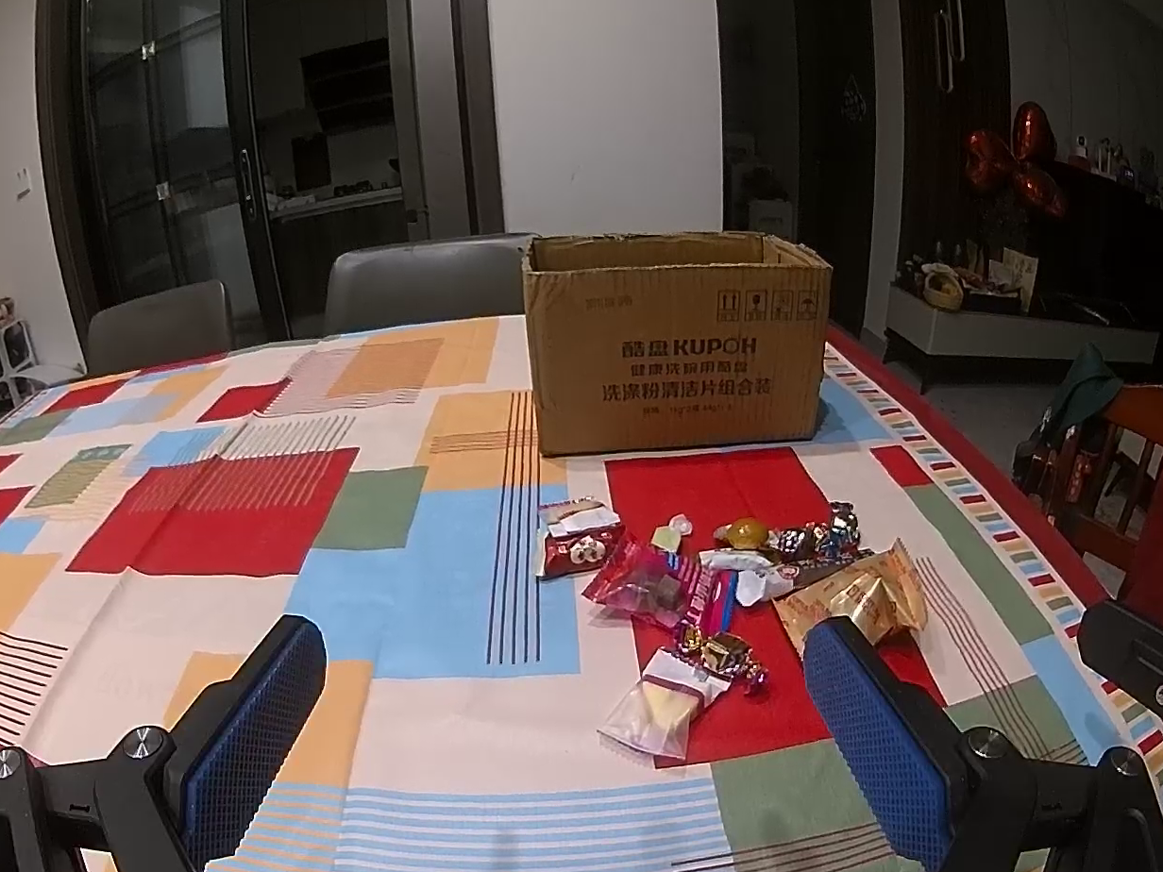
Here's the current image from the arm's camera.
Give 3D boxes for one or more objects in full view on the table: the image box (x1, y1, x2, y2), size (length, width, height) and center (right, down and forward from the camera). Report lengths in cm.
red snack packet: [583, 535, 714, 629], [6.2, 4.5, 2.7], [4.0, 8.6, 31.6] cm

